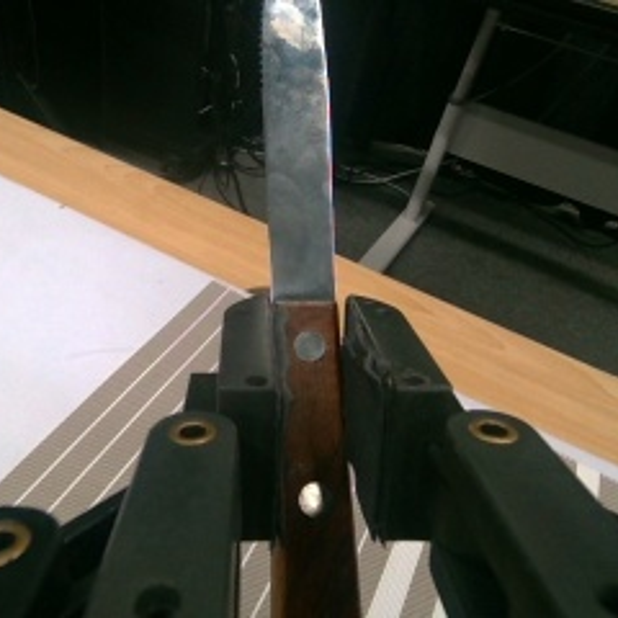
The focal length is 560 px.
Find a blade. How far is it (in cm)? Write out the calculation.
Location: (292, 122)
Endpoints: (267, 151), (329, 149)
Size in the image = √((329 - 267)² + (151 - 149)²) = 62 px
Actual size ≈ 1.2 cm
Distance from the camera = focal length × actual size / size in the image = 560 × 1.2 / 62 = 10.8 cm
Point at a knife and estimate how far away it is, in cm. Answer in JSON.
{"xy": [315, 565], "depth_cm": 7.9}
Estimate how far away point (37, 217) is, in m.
0.357
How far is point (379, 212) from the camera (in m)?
1.718
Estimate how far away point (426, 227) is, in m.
1.679
